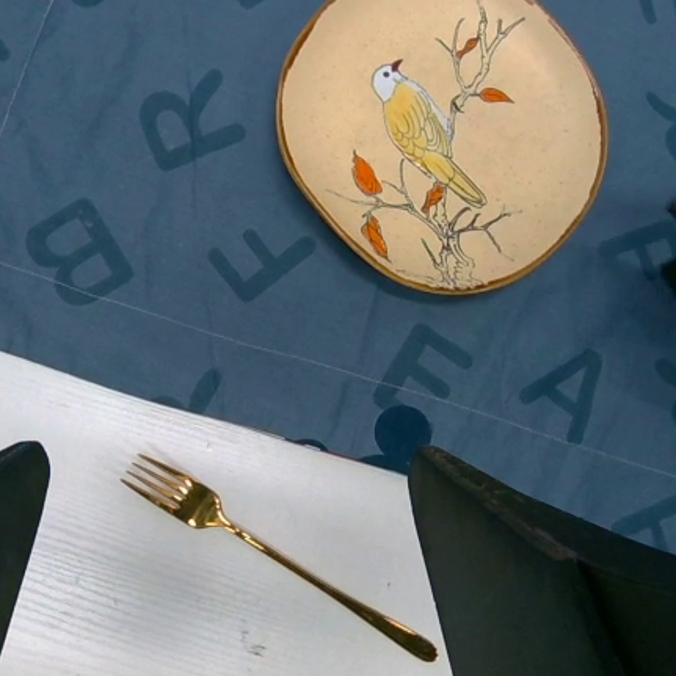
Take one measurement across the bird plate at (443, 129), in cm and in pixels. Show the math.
Physical size ~ 19.8 cm
Opposite edges: (281, 147), (606, 147)
Apparent size = 606 - 281 = 325 px
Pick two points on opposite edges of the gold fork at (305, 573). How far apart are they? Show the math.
Physical size ~ 21.1 cm
Opposite edges: (132, 465), (437, 655)
Apparent size = sqrt((437 - 132)**2 + (655 - 465)**2) = 359 px
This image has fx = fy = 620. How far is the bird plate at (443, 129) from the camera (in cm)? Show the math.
Distance = focal length * physical size / apparent size = 620 * 19.8 / 325 = 37.8 cm
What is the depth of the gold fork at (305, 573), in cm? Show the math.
Distance = focal length * physical size / apparent size = 620 * 21.1 / 359 = 36.4 cm
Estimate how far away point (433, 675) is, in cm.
35.9
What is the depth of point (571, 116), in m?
0.371
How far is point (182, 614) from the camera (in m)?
0.344
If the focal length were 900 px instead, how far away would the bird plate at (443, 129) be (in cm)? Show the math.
Distance = focal length * physical size / apparent size = 900 * 19.8 / 325 = 54.8 cm
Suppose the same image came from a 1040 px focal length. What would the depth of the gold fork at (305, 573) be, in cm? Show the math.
Distance = focal length * physical size / apparent size = 1040 * 21.1 / 359 = 61.1 cm
